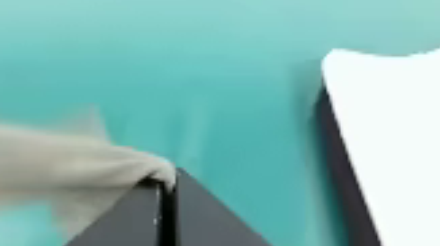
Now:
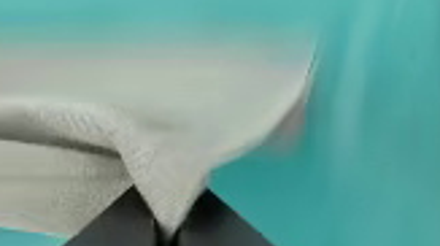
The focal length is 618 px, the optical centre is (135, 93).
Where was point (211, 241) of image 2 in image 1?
on the gripper
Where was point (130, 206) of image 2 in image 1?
on the gripper
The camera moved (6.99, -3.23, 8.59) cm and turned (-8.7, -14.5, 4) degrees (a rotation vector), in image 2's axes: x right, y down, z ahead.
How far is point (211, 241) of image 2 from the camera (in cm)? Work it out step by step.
Match in image 1: it moves with the camera, so can't triangulate
Depth ≈ 11.9 cm
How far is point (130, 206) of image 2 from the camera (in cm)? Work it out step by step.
Match in image 1: it moves with the camera, so can't triangulate
Depth ≈ 13.8 cm
